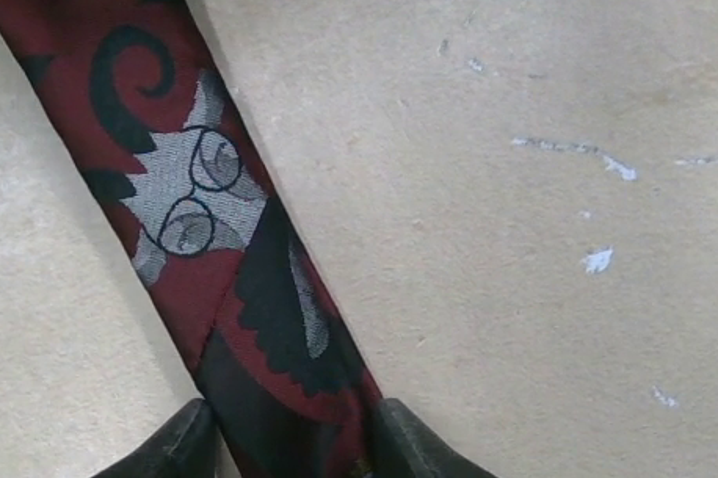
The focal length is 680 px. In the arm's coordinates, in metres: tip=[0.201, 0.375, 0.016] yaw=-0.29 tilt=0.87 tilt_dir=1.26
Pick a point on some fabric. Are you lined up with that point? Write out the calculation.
Fabric: pixel (91, 18)
Going straight down, the gripper lands at: (293, 411)
Offset right in the image ≈ -0.042 m
Offset up in the image ≈ 0.084 m
Image right, in the arm's axes = (cos(yaw), sin(yaw)) = (cos(-0.29), sin(-0.29)) = (0.958, -0.286)
Image up, in the arm's axes = (-sin(yaw), cos(yaw)) = (0.286, 0.958)
Move = offset right × image right + offset up × image up = -0.042 × (0.958, -0.286) + 0.084 × (0.286, 0.958) = (-0.016, 0.092) m
Target = tip + move = (0.201, 0.375) + (-0.016, 0.092) = (0.185, 0.467) m
Length of the move = √((-0.016)² + 0.092²) = 0.093 m
Lined up (within 0.02 m)? 0.093 ≥ 0.02, so no
